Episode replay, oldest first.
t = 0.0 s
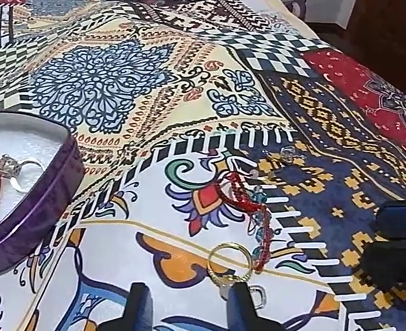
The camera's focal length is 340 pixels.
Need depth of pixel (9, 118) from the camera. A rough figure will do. Roughly 8in.
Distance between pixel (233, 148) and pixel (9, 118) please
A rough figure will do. Close to 6in.
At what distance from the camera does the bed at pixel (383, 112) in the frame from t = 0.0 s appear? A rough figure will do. It's 11in away.
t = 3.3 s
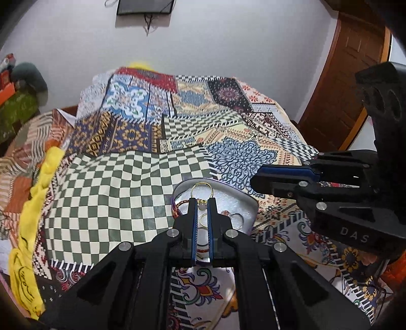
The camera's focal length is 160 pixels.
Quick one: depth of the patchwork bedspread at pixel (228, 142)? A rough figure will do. Estimated at 12in.
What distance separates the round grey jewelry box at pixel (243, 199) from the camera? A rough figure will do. Maybe 7in.
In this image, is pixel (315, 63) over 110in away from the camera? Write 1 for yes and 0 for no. 0
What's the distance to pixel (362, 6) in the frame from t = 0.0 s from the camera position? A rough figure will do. 71in or so.
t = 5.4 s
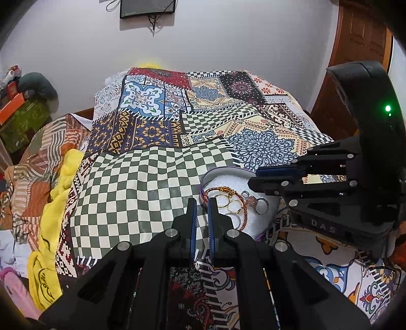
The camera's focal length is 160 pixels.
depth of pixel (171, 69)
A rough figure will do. 43in.
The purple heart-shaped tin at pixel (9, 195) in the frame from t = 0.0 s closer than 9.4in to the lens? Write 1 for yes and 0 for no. 1
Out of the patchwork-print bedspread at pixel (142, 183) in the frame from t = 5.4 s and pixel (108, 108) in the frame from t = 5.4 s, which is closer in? That's the patchwork-print bedspread at pixel (142, 183) in the frame from t = 5.4 s.
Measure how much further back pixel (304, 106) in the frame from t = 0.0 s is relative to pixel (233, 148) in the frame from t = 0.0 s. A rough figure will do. 3in farther.
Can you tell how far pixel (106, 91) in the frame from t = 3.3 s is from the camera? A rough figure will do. Depth: 13in.
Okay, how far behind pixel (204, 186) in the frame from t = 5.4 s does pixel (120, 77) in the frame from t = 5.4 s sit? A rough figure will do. 8in, approximately.
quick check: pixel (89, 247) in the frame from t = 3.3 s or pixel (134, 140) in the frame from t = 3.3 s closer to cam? Pixel (89, 247) in the frame from t = 3.3 s.
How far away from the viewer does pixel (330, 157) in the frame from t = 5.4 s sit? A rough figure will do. The depth is 5in.
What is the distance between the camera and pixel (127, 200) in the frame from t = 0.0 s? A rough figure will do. Pixel (127, 200) in the frame from t = 0.0 s sits about 6in away.
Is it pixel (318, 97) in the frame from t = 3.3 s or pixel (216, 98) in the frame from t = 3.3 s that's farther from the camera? The farther one is pixel (318, 97) in the frame from t = 3.3 s.
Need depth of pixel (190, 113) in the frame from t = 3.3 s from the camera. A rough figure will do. Pixel (190, 113) in the frame from t = 3.3 s sits about 17in away.
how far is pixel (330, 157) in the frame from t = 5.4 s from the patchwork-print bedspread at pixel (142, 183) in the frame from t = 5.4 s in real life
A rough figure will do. I get 9in.
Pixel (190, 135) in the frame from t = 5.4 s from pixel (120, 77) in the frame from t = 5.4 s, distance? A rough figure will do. About 13in apart.
